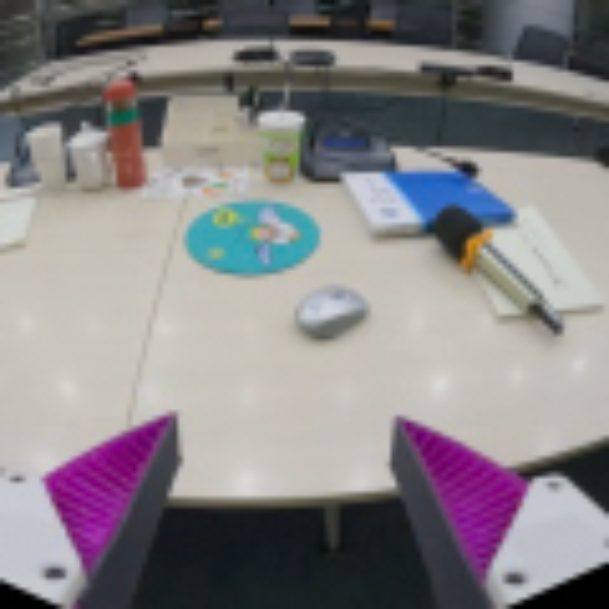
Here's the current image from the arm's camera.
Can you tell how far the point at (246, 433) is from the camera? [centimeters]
44.8 cm.
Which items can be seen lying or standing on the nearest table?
There is a computer mouse, a round mat, a microphone, papers, a blue and white booklet or box, a cup, a red bottle, white containers, a pale box and a dark device.
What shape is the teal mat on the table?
It is round.
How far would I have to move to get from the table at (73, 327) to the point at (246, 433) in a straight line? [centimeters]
28.7 cm.
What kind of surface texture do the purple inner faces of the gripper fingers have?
Ridged
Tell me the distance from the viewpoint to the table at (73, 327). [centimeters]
54.5 cm.
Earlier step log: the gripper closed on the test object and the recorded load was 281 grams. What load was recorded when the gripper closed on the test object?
The recorded load was 281 grams.
